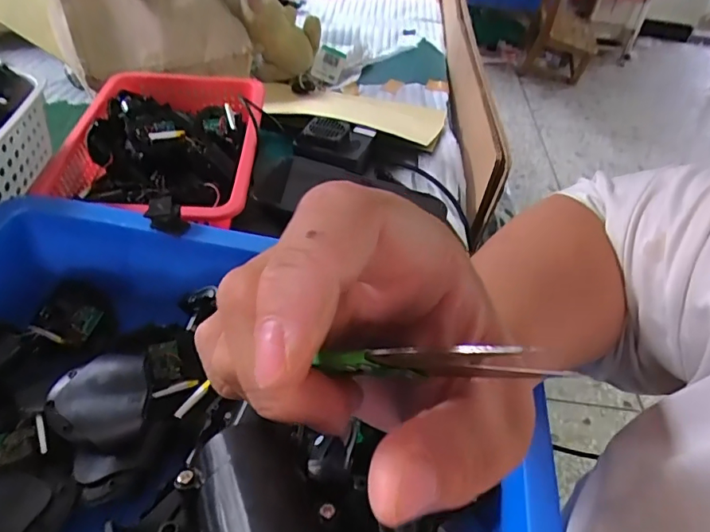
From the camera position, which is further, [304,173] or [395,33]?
[395,33]

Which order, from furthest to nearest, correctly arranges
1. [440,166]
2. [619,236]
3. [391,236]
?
[440,166] → [619,236] → [391,236]

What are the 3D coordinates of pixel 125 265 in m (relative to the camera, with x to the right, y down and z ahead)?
(-0.170, 0.000, 0.382)

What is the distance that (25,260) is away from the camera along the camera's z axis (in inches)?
14.30

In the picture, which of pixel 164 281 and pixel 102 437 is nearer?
pixel 102 437

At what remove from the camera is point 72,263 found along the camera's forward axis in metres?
0.383

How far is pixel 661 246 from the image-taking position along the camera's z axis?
0.264 metres

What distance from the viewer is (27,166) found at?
0.410 metres

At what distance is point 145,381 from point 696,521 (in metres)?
0.272

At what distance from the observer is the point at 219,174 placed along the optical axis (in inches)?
19.46

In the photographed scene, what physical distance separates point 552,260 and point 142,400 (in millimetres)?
241

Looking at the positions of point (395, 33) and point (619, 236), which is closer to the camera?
point (619, 236)

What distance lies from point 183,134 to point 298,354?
1.437 ft

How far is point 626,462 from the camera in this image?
0.797 feet

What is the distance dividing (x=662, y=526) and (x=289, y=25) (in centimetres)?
68.1

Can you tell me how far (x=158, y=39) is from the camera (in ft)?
1.998

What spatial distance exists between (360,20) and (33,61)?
56.6cm

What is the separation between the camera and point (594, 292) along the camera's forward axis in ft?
0.871

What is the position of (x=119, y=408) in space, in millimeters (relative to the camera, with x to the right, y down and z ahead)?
(-133, 81, 291)

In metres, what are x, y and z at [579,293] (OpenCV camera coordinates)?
(0.115, 0.014, 0.264)

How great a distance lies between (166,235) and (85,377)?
10.8 centimetres

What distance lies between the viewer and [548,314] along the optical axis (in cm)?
25.8

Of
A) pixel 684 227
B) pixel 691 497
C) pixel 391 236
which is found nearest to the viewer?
pixel 391 236
